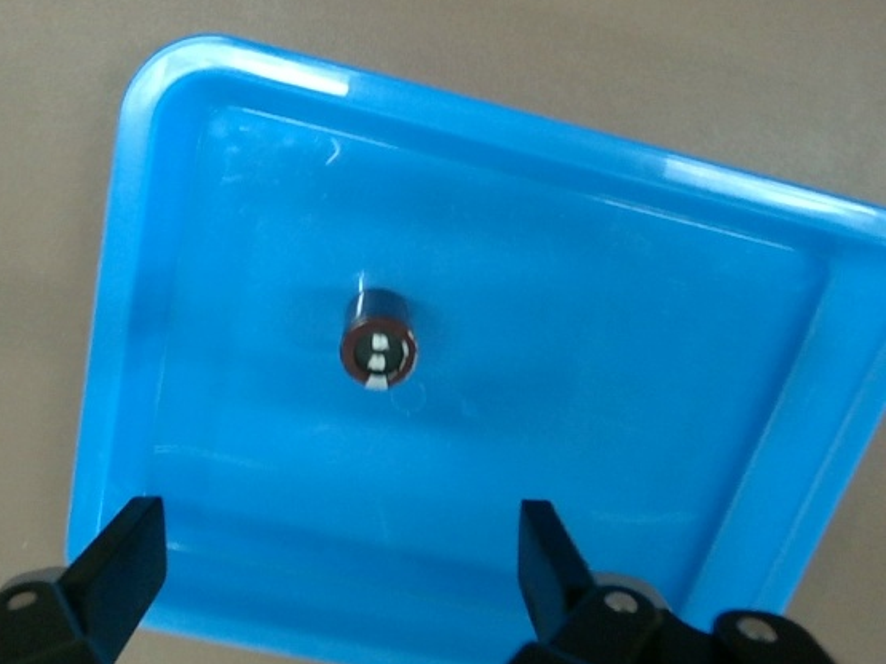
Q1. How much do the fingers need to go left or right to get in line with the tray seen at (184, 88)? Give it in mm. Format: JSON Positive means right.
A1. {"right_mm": -63}

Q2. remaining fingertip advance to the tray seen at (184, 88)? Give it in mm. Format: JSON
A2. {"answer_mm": 77}

